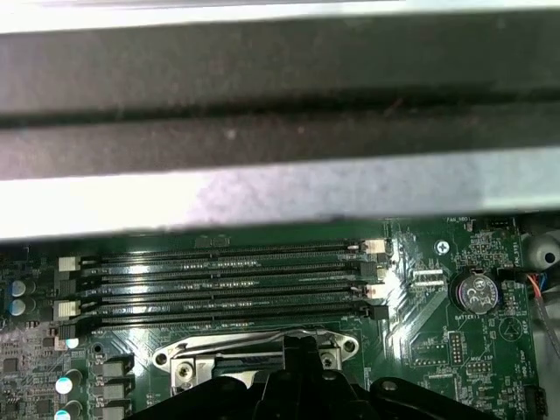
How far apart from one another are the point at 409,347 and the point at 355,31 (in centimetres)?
17.8

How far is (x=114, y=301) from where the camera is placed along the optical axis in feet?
0.56

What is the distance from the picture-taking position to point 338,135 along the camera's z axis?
0.101 ft

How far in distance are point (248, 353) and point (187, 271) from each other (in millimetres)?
50

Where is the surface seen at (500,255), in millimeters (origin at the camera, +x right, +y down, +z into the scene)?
(117, 22, 181)

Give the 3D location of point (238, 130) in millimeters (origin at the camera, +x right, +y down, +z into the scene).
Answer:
(-4, -7, 31)

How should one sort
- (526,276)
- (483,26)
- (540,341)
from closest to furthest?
(483,26)
(526,276)
(540,341)

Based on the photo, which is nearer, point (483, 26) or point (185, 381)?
point (483, 26)

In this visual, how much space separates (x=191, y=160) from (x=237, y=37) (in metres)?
0.01

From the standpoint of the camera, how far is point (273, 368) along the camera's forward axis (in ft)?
0.55

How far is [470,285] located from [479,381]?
0.05m

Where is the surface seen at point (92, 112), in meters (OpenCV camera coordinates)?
(-0.016, -0.009, 0.030)

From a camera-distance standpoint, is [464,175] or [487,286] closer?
[464,175]

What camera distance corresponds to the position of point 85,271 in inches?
6.63

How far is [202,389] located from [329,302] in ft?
0.30

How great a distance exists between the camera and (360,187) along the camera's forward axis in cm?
3.1

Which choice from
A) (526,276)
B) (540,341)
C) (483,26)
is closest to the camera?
(483,26)

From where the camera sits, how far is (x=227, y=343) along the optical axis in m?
0.17

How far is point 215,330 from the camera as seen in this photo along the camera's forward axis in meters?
0.17

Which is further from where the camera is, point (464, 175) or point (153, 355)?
point (153, 355)

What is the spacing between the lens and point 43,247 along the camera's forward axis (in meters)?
0.18

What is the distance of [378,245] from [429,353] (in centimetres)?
6.6

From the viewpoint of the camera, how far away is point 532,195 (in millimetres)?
32
